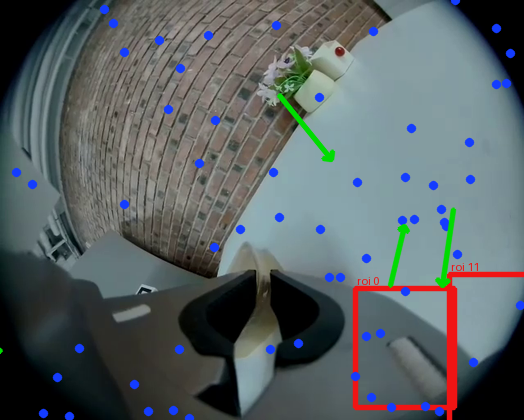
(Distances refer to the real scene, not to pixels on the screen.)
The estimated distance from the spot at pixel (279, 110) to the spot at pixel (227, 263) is 58.2 cm.
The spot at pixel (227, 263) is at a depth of 41.8 cm.
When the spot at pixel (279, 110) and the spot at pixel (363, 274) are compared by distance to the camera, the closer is the spot at pixel (363, 274).
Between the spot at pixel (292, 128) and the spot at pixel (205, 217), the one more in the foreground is the spot at pixel (292, 128).
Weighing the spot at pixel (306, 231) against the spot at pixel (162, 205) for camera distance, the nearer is the spot at pixel (306, 231).
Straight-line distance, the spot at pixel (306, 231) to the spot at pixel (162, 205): 66.1 cm.
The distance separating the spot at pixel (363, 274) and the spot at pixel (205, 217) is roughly 60.5 cm.
